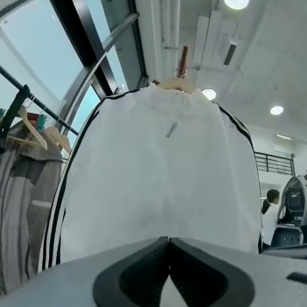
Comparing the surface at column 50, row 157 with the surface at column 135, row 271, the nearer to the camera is the surface at column 135, row 271.
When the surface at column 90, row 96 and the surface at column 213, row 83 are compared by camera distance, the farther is the surface at column 213, row 83.
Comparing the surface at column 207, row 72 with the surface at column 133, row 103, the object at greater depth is the surface at column 207, row 72.
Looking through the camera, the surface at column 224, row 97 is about 4.8 m away.
